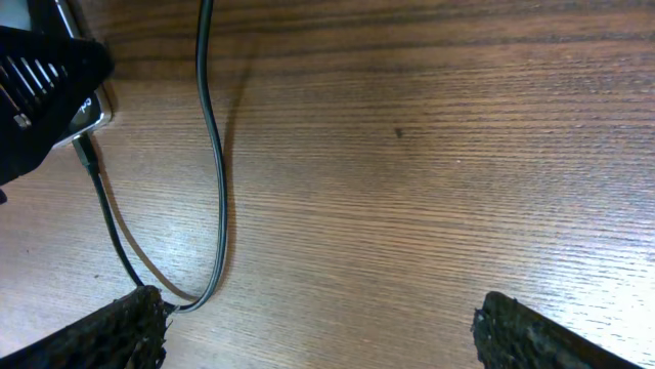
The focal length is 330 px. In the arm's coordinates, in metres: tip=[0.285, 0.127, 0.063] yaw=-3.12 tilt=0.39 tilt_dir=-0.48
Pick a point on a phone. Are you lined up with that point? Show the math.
Phone: at (37, 15)
Going straight down, the gripper lands at: (376, 221)
Gap right in the image: about -0.207 m
Gap up in the image: about 0.105 m
Image right, in the arm's axes = (cos(yaw), sin(yaw)) = (cos(-3.12), sin(-3.12)) = (-1.000, -0.022)
Image up, in the arm's axes = (-sin(yaw), cos(yaw)) = (0.022, -1.000)
Move = gap right * image right + gap up * image up = -0.207 * (-1.000, -0.022) + 0.105 * (0.022, -1.000) = (0.209, -0.100) m
Goal = tip + move = (0.285, 0.127) + (0.209, -0.100) = (0.494, 0.027) m
Length of the move = sqrt(0.209^2 + (-0.100)^2) = 0.232 m
Lined up (within 0.02 m)? 0.232 >= 0.02, so no
